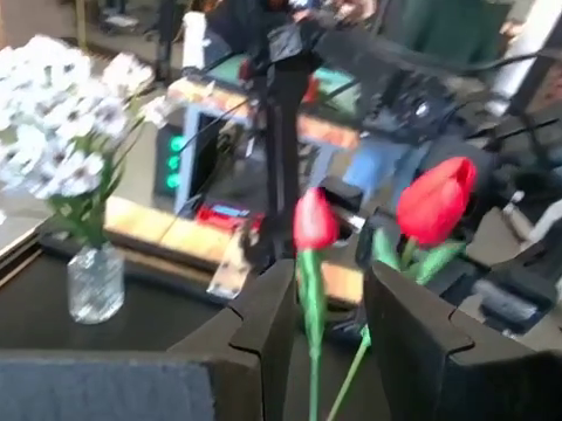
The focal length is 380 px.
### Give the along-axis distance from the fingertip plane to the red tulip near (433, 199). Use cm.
~15.1 cm.

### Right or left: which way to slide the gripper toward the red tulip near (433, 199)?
Right.

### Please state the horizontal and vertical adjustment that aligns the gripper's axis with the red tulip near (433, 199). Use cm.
8.1 cm right / 2.4 cm down.

